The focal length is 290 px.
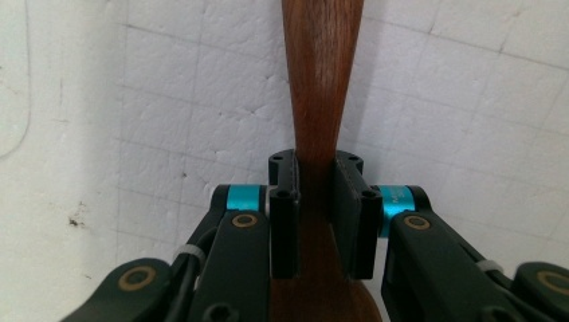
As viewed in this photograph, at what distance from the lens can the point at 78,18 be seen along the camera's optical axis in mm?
92

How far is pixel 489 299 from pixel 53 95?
0.441ft

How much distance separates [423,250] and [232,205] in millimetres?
44

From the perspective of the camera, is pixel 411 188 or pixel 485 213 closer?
pixel 411 188

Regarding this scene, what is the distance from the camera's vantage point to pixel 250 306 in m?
0.046

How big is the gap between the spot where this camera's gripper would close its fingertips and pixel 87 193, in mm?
87

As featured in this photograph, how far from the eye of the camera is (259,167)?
0.108 m

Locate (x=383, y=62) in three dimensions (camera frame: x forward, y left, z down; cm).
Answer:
(9.4, -3.2, -3.2)

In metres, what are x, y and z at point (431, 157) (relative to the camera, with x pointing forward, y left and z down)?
(0.104, -0.053, -0.001)

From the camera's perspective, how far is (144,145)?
0.348 feet

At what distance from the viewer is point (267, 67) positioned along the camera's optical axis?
96 mm

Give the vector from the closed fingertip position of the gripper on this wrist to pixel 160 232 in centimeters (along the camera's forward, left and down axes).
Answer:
(0.5, 6.0, 2.2)

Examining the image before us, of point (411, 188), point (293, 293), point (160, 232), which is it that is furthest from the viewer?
point (160, 232)

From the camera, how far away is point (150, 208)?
4.53 inches

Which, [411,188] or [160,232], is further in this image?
[160,232]

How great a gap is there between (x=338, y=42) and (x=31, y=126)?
0.112 m

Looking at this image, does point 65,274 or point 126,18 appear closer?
point 126,18

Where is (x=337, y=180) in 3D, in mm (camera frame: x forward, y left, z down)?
(82, -15, 6)

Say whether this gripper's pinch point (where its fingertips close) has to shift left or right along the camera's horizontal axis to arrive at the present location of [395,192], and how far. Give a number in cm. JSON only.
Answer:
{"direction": "right", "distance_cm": 1.9}

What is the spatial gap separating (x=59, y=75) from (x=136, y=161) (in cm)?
3.8

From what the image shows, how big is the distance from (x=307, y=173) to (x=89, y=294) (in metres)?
0.120

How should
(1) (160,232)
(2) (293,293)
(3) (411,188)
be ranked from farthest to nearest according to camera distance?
1. (1) (160,232)
2. (2) (293,293)
3. (3) (411,188)

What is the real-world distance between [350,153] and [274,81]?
0.037m

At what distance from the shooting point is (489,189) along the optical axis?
0.108 meters

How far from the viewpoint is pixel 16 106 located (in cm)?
10.3

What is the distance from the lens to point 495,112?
0.322ft

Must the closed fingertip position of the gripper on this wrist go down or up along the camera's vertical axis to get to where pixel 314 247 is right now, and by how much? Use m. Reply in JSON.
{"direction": "down", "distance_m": 0.020}
